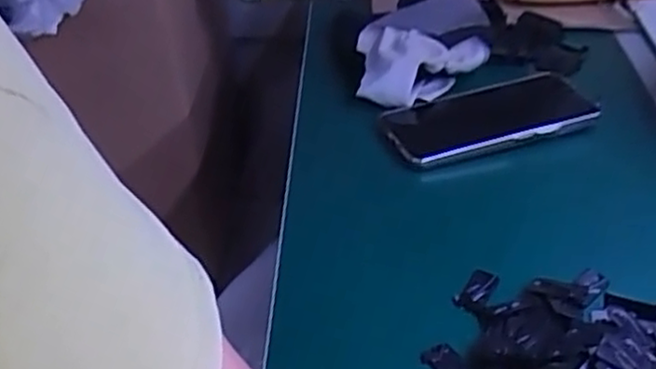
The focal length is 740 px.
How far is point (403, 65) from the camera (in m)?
0.600
